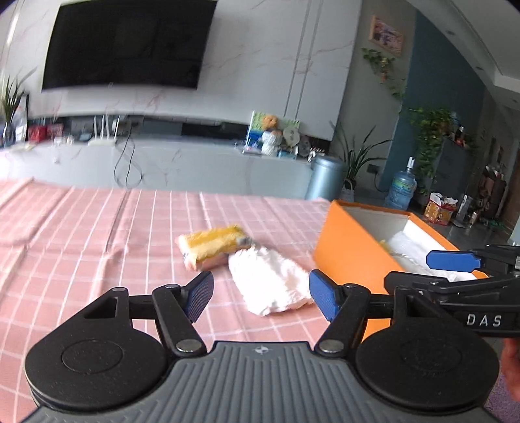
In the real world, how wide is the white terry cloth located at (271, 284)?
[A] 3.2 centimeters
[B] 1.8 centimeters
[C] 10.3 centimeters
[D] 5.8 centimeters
C
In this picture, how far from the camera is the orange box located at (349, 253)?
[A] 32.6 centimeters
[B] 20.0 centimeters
A
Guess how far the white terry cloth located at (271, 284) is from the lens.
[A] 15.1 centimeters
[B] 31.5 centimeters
B
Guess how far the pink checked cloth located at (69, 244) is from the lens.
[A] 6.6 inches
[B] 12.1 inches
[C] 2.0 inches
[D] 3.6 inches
B
